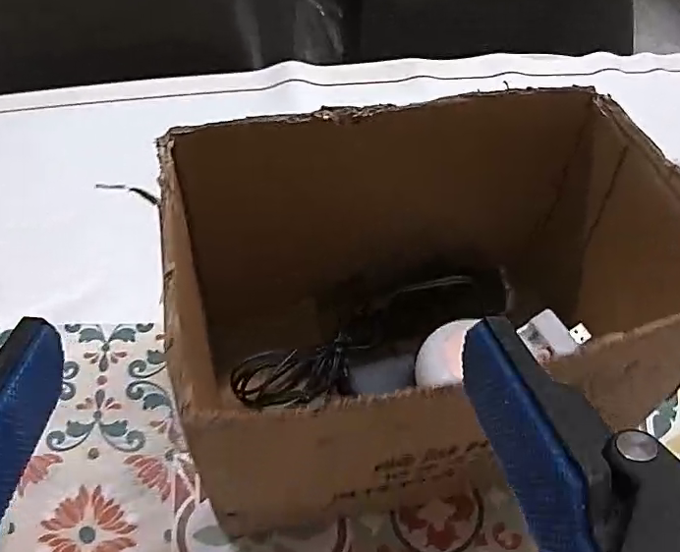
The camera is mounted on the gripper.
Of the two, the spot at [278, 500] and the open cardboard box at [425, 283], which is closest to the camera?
The spot at [278, 500].

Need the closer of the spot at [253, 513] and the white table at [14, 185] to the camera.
The spot at [253, 513].

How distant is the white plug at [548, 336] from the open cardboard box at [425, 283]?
About 78 millimeters.

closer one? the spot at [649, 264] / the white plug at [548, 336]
The spot at [649, 264].

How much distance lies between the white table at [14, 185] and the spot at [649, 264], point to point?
About 465 millimeters.

